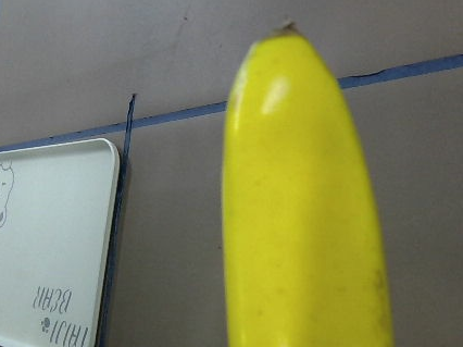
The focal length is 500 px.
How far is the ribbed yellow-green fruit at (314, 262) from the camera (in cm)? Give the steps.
True size ≈ 3.9 cm
Edges: (225, 269), (384, 258)
Apparent size = √((384 - 225)² + (269 - 258)²) = 159 px
Distance from the camera = focal length × true size / apparent size = 500 × 3.9 / 159 = 12.3 cm
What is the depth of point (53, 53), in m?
0.711
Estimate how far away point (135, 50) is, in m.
0.598
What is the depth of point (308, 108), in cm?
12.3
